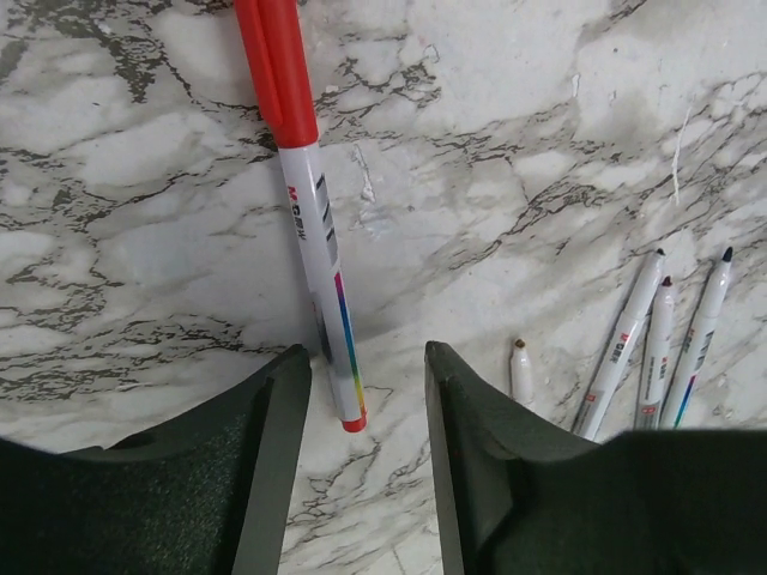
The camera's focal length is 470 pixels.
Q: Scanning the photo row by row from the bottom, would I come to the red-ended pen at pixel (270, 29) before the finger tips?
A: no
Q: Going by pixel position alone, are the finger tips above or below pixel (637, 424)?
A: above
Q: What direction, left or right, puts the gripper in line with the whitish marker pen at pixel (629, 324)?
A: right
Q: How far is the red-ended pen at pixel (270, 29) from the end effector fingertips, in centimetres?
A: 9.2 cm
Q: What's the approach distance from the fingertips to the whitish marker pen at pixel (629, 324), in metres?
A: 0.039 m
